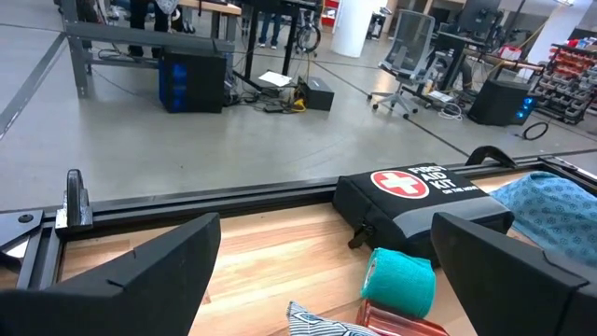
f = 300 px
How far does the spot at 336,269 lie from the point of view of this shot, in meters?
The spot at 336,269 sits about 0.30 metres away.

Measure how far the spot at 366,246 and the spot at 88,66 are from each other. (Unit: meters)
My estimate is 3.25 metres.

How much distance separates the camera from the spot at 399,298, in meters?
Looks like 0.25 metres.

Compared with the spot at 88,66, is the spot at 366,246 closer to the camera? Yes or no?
Yes.

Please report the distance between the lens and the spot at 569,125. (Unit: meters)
Approximately 5.04 metres.

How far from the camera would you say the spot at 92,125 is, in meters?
Estimated at 2.12 metres.

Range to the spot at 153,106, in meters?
The camera is 2.57 metres from the spot at 153,106.

